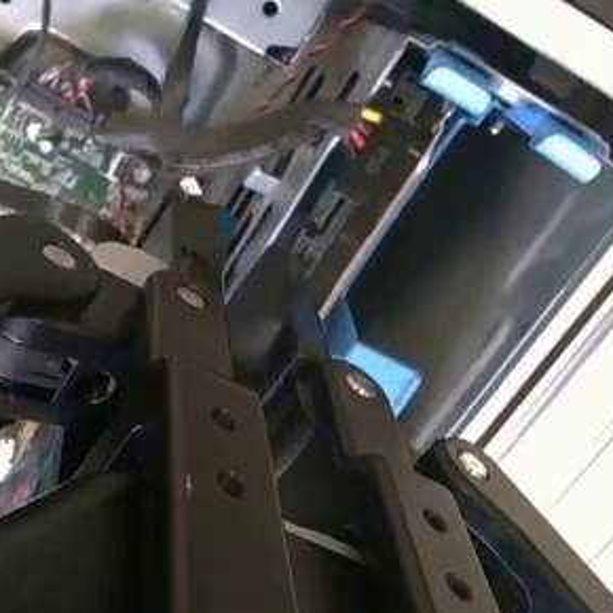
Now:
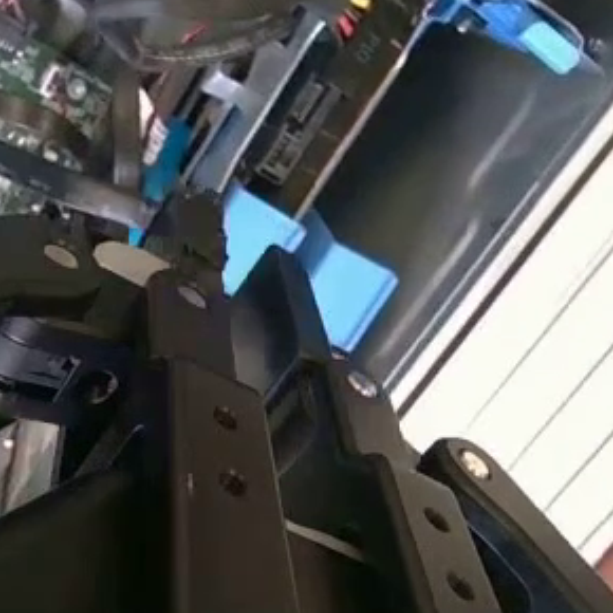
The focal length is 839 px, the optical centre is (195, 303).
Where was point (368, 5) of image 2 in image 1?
[380, 120]
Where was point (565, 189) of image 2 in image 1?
[590, 297]
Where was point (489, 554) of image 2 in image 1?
on the gripper
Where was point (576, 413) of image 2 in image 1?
out of view
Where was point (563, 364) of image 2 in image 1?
out of view
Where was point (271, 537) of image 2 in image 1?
on the gripper
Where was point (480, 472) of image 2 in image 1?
on the gripper
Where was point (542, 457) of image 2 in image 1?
out of view
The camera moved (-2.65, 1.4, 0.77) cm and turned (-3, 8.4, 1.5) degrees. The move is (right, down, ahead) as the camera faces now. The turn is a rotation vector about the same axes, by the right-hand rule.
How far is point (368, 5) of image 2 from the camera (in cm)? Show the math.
Same point in image 1: (380, 120)
Lens distortion: small
Corrected for the turn = (380, 120) rotated by (3, -8.4, -1.5) degrees = (250, 75)
Parallax in x = 250 − 368 = -118 px
Pixels from centre = 250 − 195 = 55 px
Depth = (focal length × move right − pixels from centre × move ahead) ÷ parallax = (839 × (-2.65) − 55 × 0.77) ÷ (-118) = (-2223.35 − 42.35) ÷ (-118) = -2265.7 ÷ (-118) = 19.2 cm
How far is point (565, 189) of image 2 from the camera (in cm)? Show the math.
Same point in image 1: (590, 297)
Lens distortion: small
Corrected for the turn = (590, 297) rotated by (3, -8.4, -1.5) degrees = (448, 246)
Parallax in x = 448 − 565 = -117 px
Pixels from centre = 448 − 195 = 253 px
Depth = (focal length × move right − pixels from centre × move ahead) ÷ parallax = (839 × (-2.65) − 253 × 0.77) ÷ (-117) = (-2223.35 − 194.81) ÷ (-117) = -2418.16 ÷ (-117) = 20.7 cm
